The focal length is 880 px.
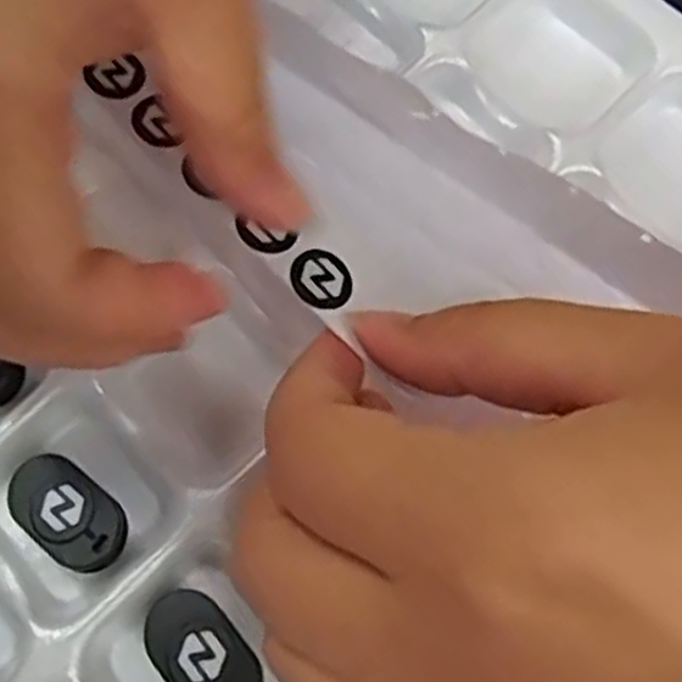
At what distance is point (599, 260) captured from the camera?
0.199 metres

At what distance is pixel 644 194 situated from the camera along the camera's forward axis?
0.243 meters

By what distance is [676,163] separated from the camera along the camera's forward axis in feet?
0.799

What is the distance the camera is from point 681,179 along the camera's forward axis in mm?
243

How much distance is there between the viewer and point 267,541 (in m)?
0.163

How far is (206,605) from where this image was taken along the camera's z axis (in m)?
0.200

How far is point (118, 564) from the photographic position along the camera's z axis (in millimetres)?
203

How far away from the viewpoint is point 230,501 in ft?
0.659

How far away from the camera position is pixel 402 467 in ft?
0.450
